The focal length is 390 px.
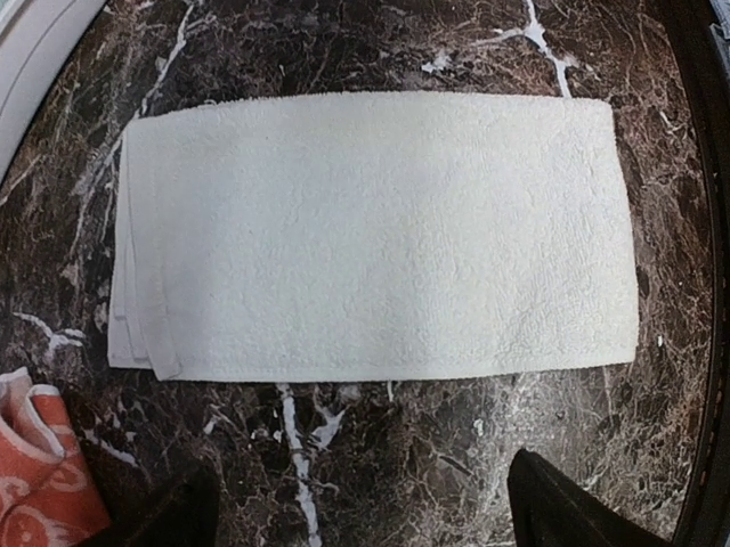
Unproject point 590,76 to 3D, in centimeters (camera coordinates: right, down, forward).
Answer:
(13.5, -11.4, 17.8)

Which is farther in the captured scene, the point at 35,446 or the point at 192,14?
the point at 192,14

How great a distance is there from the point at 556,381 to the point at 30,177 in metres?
0.333

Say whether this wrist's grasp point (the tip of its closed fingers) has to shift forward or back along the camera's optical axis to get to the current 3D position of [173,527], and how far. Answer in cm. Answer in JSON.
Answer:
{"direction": "back", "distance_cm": 2.6}

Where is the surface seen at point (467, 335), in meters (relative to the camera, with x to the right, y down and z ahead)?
(0.043, 0.024, 0.147)

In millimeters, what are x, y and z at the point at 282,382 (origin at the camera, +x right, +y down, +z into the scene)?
(-30, 45, 157)

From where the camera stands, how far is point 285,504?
0.515 feet

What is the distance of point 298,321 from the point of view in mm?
155

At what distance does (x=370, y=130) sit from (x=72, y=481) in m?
0.235

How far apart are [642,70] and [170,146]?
0.276 meters

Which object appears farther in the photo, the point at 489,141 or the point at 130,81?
the point at 130,81

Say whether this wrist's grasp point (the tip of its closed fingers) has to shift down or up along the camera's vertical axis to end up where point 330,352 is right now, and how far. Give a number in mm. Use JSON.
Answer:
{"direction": "up", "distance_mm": 23}

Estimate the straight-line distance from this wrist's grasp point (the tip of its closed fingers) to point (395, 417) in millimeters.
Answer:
70

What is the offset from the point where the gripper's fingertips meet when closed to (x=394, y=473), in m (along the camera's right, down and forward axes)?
(0.014, 0.033, 0.064)

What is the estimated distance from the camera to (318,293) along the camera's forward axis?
156 mm

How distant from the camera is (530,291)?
0.146 m

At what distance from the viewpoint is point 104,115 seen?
0.196 m

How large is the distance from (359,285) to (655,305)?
15.0cm

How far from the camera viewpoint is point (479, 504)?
15.1cm

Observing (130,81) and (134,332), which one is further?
(130,81)

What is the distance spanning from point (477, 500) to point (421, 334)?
8.5 centimetres

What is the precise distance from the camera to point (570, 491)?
0.066 metres

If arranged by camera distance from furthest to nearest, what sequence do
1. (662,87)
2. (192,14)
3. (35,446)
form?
1. (192,14)
2. (662,87)
3. (35,446)

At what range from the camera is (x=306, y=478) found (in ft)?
0.519

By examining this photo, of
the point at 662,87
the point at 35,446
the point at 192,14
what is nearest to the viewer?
the point at 35,446

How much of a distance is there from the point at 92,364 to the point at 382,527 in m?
0.168

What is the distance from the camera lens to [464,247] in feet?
0.501
